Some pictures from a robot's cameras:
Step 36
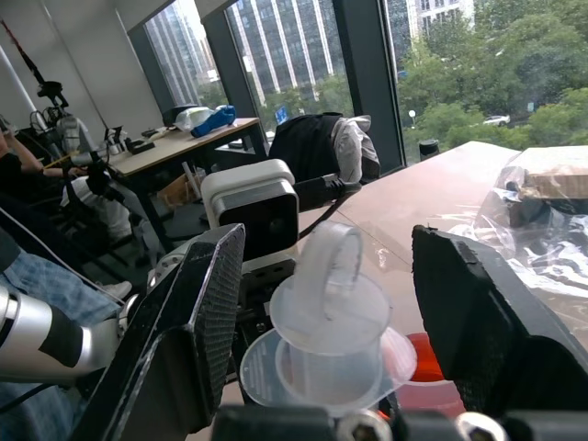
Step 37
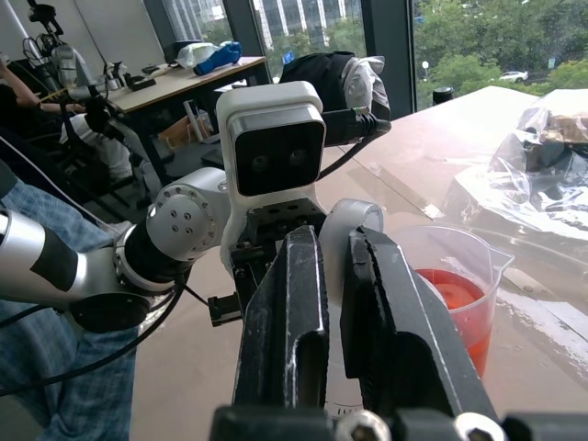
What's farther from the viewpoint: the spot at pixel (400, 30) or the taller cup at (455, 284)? The spot at pixel (400, 30)
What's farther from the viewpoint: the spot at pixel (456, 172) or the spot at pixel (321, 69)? The spot at pixel (321, 69)
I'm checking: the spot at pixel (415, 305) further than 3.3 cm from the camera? Yep
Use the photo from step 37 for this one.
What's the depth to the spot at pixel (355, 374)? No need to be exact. 8 cm
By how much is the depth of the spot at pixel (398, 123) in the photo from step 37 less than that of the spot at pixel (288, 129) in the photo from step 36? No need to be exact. 56 cm
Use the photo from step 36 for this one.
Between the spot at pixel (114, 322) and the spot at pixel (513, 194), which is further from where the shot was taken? The spot at pixel (513, 194)
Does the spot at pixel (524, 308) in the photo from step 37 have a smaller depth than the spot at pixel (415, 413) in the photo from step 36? Nope
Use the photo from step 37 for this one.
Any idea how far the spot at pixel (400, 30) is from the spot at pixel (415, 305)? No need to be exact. 148 cm
